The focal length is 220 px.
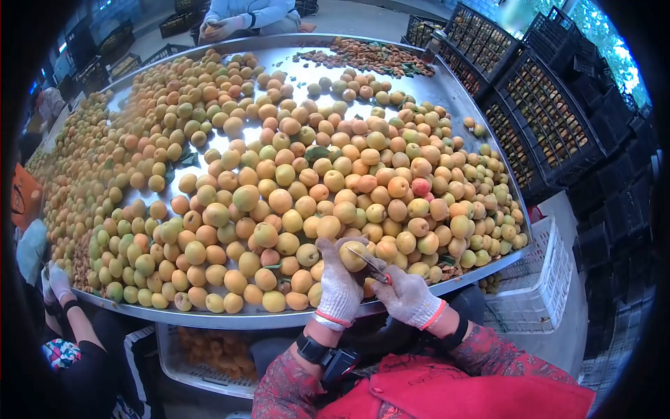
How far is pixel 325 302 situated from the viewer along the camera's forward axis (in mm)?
297

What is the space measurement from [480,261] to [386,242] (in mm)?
301

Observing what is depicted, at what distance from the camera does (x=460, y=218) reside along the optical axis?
16.19 inches

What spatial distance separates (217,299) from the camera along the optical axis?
0.331 meters

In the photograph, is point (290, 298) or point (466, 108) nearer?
point (290, 298)

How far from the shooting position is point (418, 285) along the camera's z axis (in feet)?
0.979

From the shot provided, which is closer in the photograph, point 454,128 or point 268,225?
point 268,225

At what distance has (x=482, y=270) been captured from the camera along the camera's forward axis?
0.436m

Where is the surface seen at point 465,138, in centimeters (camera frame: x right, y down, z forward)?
(48.0, -25.5, 68.5)

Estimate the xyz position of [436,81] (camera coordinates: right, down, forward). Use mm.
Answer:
(470, -601, 834)

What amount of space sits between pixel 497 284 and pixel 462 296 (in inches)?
32.29

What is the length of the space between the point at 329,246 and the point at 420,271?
0.221m

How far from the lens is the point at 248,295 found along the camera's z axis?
355 millimetres

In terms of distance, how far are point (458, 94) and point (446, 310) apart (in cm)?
93.6

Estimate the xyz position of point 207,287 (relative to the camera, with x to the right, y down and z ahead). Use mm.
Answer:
(-283, 177, 376)

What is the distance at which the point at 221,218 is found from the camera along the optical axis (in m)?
0.368

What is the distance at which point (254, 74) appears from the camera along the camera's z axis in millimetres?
628

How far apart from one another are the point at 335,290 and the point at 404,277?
0.106 meters

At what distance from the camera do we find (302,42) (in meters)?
0.736

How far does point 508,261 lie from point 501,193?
0.213 meters
